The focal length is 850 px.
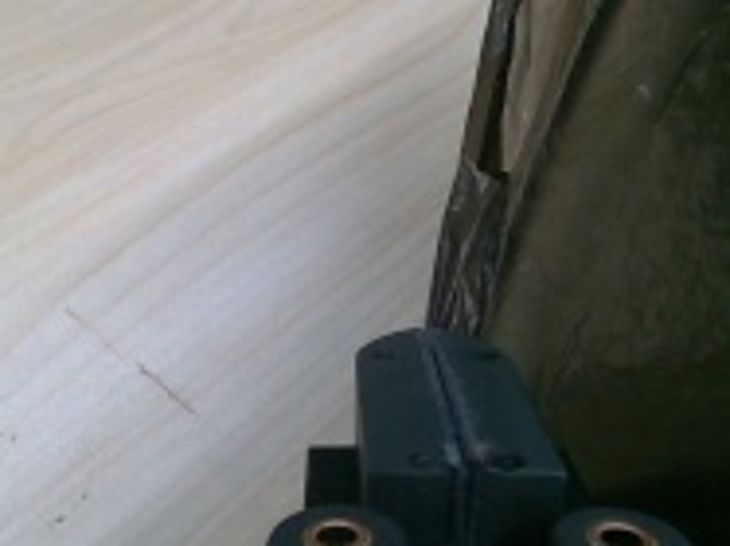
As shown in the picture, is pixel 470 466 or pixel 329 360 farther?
pixel 329 360

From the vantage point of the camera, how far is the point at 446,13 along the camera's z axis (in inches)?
14.00

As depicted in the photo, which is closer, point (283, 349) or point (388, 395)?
point (388, 395)

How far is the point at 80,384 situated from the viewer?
211mm

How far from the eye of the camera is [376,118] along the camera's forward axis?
11.92 inches

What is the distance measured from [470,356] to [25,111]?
0.203m

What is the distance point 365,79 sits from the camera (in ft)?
1.037

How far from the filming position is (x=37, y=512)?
188 millimetres

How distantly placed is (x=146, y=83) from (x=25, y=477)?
0.479ft

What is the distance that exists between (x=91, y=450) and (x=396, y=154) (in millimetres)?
146

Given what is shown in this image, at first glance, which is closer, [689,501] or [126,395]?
[689,501]

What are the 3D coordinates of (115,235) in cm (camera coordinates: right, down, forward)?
(-7.2, -1.0, 24.4)

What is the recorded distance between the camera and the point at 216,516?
0.197 m

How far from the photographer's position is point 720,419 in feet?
0.295

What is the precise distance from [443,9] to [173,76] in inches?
4.80

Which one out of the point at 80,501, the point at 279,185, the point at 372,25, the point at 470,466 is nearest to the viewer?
the point at 470,466

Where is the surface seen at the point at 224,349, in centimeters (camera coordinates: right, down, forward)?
(-3.8, 2.1, 22.8)

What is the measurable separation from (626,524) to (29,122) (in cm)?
24.0

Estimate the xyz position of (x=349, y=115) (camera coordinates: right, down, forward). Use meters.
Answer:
(-0.006, -0.055, 0.302)

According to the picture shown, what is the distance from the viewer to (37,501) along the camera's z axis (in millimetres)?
190

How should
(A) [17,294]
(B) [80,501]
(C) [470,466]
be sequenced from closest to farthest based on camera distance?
(C) [470,466]
(B) [80,501]
(A) [17,294]

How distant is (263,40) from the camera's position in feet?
1.041

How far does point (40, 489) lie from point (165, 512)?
29mm
